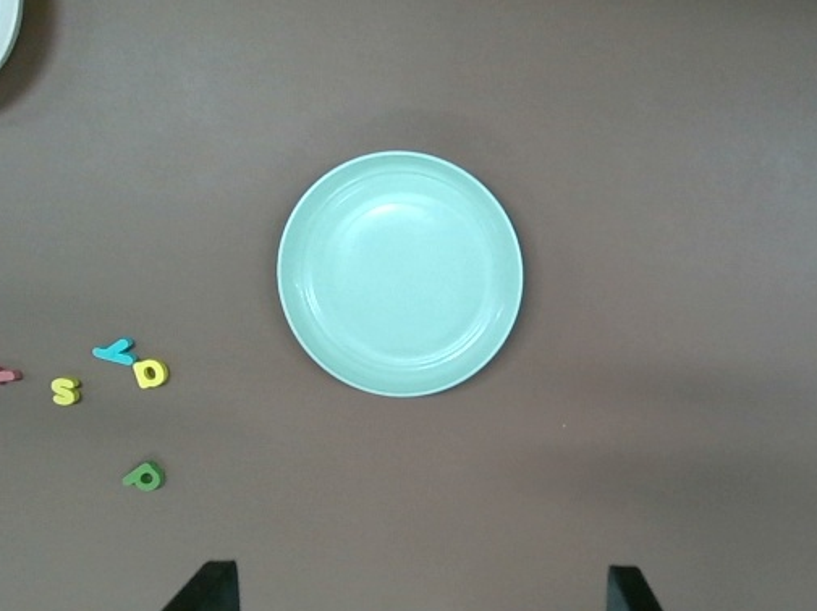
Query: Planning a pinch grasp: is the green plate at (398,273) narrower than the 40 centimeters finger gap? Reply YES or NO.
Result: YES
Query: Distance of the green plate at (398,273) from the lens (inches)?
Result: The camera is 20.7 inches from the green plate at (398,273).
